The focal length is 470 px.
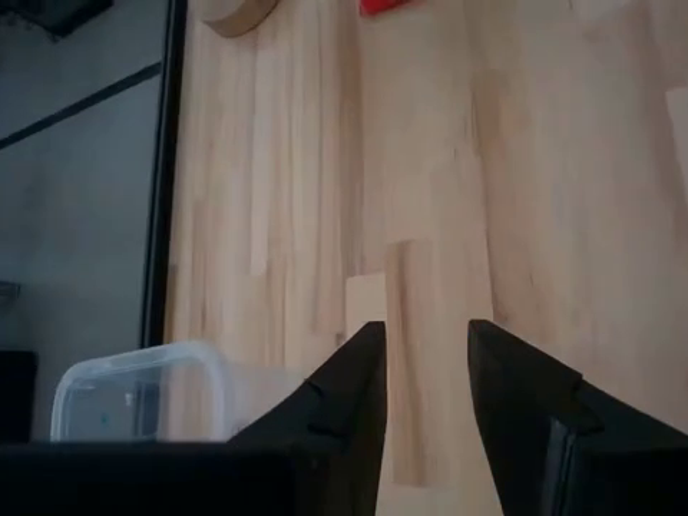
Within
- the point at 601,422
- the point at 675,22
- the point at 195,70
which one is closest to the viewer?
the point at 601,422

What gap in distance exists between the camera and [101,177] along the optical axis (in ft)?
7.410

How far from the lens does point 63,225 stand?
2.347m

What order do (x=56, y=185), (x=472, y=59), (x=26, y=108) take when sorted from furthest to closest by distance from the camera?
(x=26, y=108), (x=56, y=185), (x=472, y=59)

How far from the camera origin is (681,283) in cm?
29.0

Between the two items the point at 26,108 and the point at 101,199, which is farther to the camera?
the point at 26,108

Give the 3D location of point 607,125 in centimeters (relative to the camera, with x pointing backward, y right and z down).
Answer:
(-33.5, 19.8, -10.0)

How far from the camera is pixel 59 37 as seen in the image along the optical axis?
2769mm

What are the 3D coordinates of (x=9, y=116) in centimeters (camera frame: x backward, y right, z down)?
(-291.8, -199.7, -84.5)

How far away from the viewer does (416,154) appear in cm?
41.9

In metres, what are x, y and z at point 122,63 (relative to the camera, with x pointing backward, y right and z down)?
(-2.355, -1.081, -0.953)

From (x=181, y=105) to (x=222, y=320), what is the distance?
303mm

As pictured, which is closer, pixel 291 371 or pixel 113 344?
pixel 291 371

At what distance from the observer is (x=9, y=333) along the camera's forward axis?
241.9cm

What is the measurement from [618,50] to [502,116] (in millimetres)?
97

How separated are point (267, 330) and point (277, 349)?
2.3cm

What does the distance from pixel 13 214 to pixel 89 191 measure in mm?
695

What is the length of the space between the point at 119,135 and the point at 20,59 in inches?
53.82

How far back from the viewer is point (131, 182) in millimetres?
2115

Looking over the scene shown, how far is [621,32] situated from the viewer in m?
0.341

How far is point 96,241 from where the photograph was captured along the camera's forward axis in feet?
7.122

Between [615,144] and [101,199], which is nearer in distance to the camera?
[615,144]

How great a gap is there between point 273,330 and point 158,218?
22.5cm
